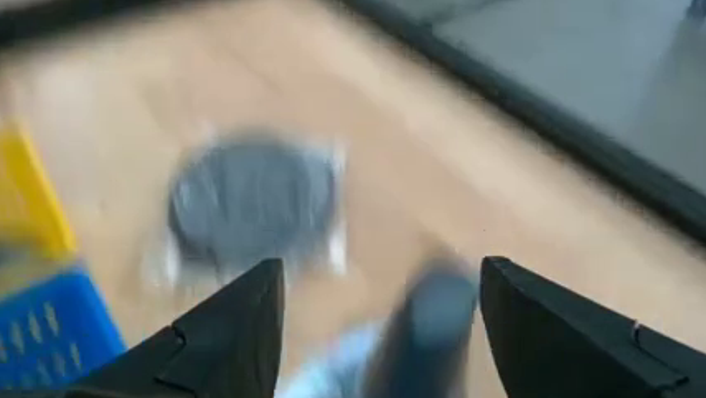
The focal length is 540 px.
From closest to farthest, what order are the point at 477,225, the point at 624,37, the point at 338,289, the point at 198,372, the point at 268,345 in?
1. the point at 198,372
2. the point at 268,345
3. the point at 338,289
4. the point at 477,225
5. the point at 624,37

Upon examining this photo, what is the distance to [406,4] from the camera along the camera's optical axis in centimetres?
235.9

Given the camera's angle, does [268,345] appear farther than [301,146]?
No

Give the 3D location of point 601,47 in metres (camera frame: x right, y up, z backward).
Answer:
(0.976, 0.600, -2.129)

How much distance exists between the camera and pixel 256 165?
0.316 m

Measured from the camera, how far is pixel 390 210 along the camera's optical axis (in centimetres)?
31.7

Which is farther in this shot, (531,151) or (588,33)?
(588,33)

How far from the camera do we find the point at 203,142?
0.360 meters

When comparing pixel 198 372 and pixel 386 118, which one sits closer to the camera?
pixel 198 372

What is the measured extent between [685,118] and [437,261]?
1880 mm

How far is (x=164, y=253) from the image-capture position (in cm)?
29.2

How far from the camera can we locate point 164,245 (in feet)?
0.970

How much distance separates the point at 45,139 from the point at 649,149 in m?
1.760

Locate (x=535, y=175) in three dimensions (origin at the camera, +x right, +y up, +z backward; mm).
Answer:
(114, 15, -341)

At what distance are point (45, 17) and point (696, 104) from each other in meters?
2.033

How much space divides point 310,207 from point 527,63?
1.933 metres

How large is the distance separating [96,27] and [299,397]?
403 millimetres

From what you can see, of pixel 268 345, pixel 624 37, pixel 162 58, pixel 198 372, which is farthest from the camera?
pixel 624 37

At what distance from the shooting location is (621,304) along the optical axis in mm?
274

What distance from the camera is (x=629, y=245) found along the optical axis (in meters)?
0.302

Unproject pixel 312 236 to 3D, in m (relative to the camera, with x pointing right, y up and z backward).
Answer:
(-0.023, -0.021, -0.293)

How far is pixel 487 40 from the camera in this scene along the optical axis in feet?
7.043

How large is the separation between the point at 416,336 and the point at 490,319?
0.044 metres
